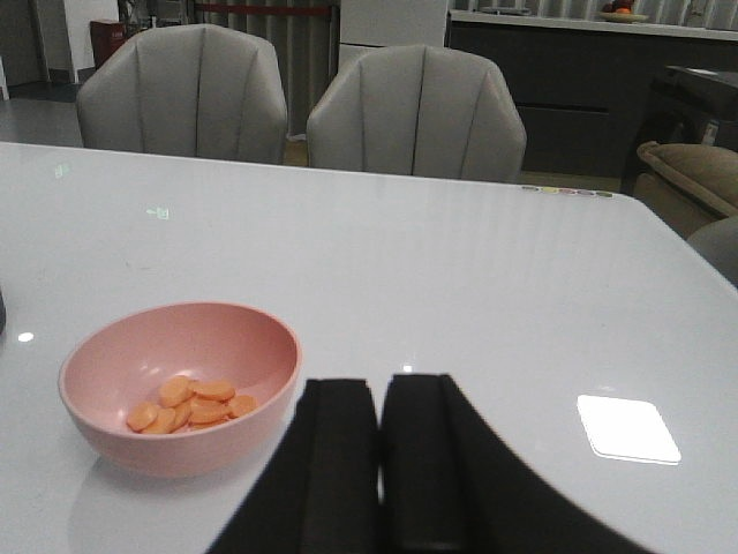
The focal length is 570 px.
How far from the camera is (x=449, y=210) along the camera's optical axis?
0.801 m

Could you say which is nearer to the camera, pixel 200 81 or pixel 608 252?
pixel 608 252

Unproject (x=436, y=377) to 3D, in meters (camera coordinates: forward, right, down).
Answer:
(0.117, 0.015, 0.023)

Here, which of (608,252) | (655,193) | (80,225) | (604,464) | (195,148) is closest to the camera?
(604,464)

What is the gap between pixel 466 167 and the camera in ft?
4.294

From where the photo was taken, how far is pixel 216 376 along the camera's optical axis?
1.320 ft

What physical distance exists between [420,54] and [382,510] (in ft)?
4.436

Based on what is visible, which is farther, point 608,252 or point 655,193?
point 655,193

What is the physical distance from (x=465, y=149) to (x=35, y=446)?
1115 millimetres

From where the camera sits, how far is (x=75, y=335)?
45.6cm

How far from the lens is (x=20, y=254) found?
1.885 ft

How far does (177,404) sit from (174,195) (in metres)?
0.459

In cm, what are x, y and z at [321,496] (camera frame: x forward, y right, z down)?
(8.3, -0.6, 3.4)

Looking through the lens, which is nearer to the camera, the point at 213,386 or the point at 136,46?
the point at 213,386

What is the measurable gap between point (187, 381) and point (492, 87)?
3.515 feet

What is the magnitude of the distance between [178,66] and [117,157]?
21.98 inches

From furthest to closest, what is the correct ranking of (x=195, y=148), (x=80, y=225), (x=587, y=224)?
(x=195, y=148) > (x=587, y=224) > (x=80, y=225)

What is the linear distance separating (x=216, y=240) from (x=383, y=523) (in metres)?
0.590

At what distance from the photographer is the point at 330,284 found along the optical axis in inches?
22.44

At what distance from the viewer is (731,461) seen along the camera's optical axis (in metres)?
0.385

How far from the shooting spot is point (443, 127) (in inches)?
51.87

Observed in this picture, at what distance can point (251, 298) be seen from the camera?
20.92 inches

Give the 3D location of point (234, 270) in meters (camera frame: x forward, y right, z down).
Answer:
(0.580, -0.133, 0.007)
